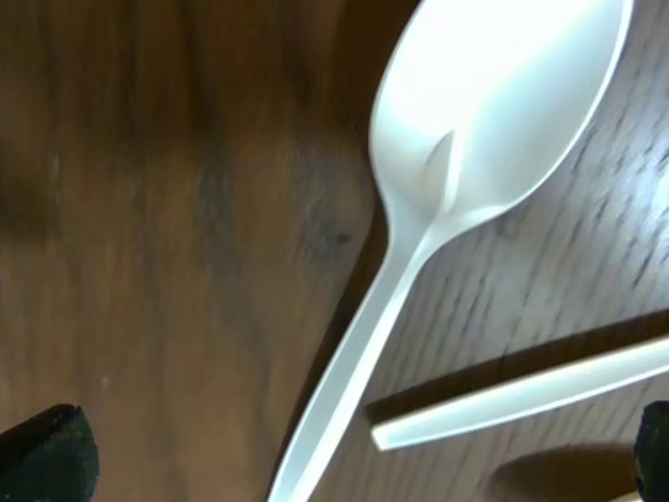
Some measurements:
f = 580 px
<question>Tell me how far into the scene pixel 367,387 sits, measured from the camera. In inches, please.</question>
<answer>6 inches</answer>
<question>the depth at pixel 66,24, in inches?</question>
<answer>4 inches</answer>
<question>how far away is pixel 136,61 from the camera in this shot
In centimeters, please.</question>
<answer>11 centimeters</answer>
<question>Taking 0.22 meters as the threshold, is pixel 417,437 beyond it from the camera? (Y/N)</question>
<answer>N</answer>
